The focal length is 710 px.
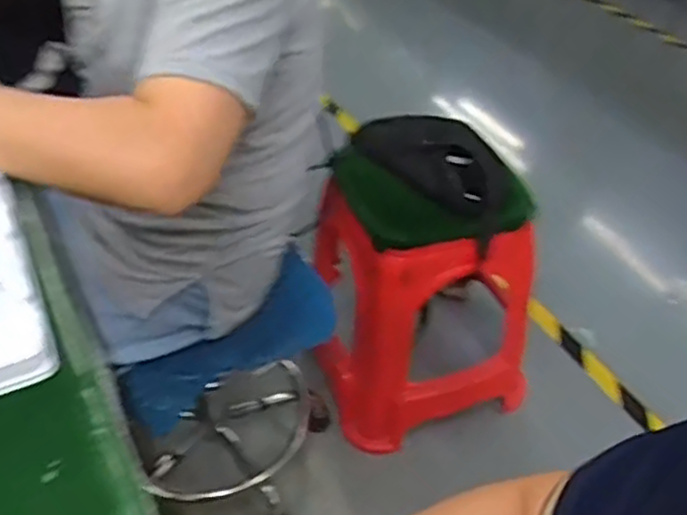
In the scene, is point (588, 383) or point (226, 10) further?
point (588, 383)

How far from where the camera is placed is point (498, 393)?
1.238 metres

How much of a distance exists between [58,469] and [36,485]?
0.013 metres

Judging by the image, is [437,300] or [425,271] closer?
[425,271]

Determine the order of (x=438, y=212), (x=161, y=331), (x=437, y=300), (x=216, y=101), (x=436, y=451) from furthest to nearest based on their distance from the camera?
(x=437, y=300)
(x=436, y=451)
(x=438, y=212)
(x=161, y=331)
(x=216, y=101)

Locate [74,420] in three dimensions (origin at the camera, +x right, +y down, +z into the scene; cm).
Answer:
(-14.8, 9.0, 40.0)

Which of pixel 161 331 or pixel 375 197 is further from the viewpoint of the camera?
pixel 375 197

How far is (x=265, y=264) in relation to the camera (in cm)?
86.9

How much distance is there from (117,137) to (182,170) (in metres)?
0.054

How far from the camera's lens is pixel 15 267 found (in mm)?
470

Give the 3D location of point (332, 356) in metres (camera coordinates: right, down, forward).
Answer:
(-0.018, 0.171, 1.223)

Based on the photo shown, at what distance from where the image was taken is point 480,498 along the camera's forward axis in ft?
1.212

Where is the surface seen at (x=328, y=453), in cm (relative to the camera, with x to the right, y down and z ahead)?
(-2.6, 34.3, 124.9)

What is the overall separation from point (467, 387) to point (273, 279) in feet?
1.561

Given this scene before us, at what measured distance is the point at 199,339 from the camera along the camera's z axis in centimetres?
85.9

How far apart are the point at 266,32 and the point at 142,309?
37.2 centimetres

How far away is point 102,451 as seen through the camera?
0.388 m

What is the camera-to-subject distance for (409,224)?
1.005 metres

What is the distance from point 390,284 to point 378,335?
0.122 metres

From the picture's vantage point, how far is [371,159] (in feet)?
3.521

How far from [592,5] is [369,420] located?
156.2 cm

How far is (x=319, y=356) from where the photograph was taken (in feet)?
4.145

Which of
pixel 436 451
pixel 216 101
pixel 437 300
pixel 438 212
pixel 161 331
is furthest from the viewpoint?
pixel 437 300
